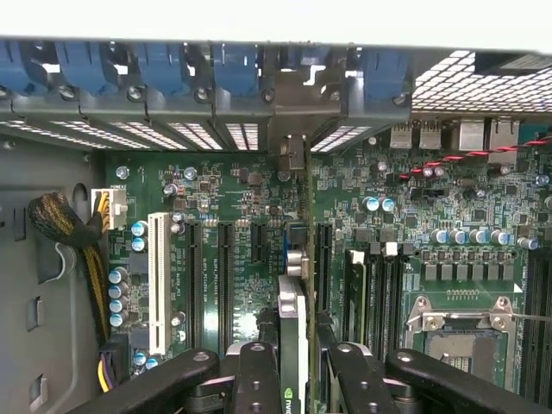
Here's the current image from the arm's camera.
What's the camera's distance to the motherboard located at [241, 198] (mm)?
214 mm
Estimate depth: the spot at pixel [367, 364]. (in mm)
94 mm
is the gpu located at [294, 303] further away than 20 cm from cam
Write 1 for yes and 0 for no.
0
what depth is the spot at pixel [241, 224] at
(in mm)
215 mm
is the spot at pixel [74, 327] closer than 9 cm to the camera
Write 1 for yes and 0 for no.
0
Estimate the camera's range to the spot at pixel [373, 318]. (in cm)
22.1 cm
